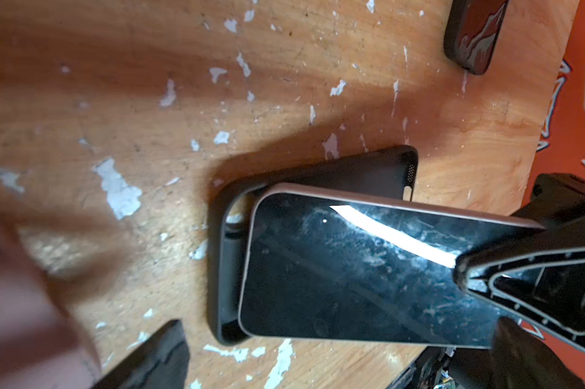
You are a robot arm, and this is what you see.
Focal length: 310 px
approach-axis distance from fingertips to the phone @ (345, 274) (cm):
4
